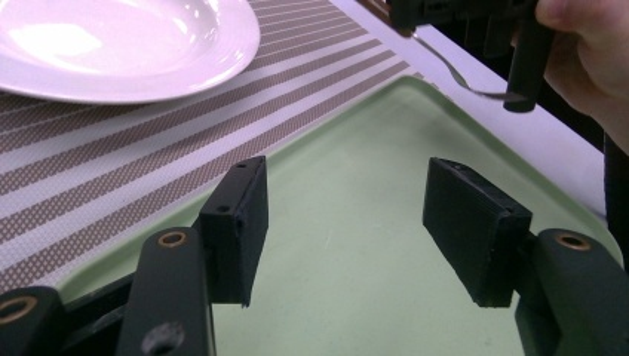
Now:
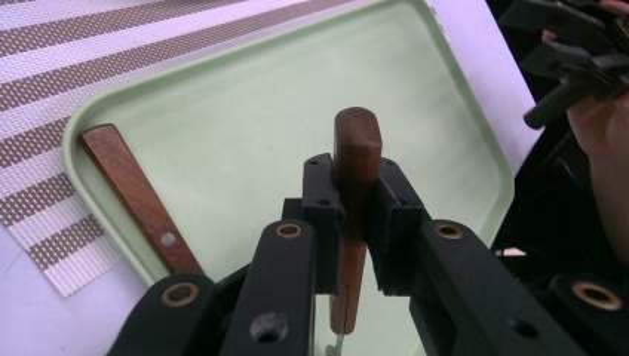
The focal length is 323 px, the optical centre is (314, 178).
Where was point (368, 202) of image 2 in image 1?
moved
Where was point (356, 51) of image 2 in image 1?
[367, 144]
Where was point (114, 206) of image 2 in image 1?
out of view
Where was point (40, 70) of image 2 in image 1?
[15, 260]
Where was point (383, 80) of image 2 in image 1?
[406, 165]
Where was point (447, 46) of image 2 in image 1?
[462, 113]
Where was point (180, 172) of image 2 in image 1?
hidden
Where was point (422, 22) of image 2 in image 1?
[427, 99]
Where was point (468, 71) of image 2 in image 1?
[494, 130]
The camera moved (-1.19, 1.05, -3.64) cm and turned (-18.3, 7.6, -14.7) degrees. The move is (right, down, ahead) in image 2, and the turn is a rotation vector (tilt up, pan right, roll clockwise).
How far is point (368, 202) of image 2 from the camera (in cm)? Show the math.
Same point in image 1: it moved, so can't triangulate
Estimated depth: about 9.2 cm
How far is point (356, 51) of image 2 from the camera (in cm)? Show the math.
Same point in image 1: (367, 144)
Lens distortion: small
With the camera's turn undone = (367, 144) rotated by (18.3, -7.6, 14.7) degrees = (348, 45)
Parallax in x = 348 - 356 = -8 px, too small to triangulate
Estimated depth: about 28.7 cm
